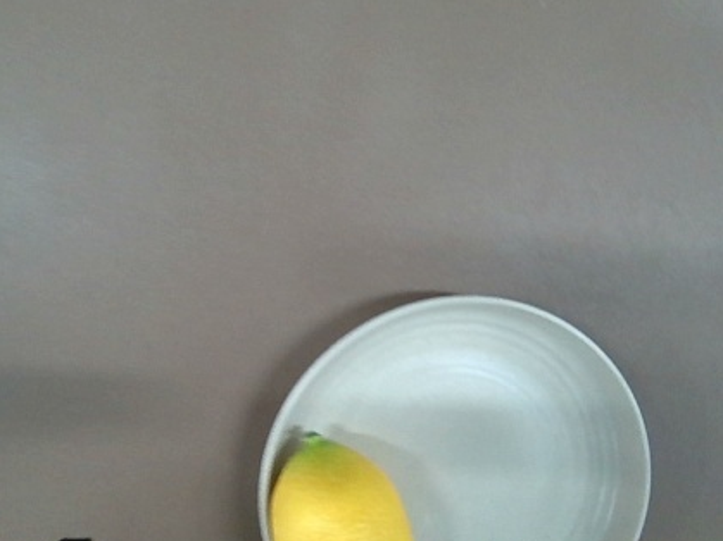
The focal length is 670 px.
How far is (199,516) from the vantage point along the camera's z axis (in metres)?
0.329

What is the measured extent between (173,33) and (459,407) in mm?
227

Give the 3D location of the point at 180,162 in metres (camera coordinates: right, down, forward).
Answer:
(-0.086, -0.051, 0.318)

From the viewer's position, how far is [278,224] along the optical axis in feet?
1.071

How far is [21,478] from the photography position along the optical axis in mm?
315

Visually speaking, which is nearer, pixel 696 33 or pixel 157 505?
pixel 157 505

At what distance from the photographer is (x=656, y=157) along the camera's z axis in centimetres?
35.2

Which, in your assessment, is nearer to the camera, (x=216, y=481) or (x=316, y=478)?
(x=316, y=478)

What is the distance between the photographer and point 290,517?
283 millimetres

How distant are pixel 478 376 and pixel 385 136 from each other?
12.7cm

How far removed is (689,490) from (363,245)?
227 mm

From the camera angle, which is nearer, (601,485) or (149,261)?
(149,261)

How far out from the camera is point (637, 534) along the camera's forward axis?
33.6 centimetres

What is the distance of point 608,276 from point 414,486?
14.8 centimetres

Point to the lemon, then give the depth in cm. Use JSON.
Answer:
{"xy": [344, 531], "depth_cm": 27.8}

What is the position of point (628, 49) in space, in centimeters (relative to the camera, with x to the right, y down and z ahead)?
(13.3, -11.0, 34.7)

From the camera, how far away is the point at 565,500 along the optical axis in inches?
13.56

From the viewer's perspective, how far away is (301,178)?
327mm
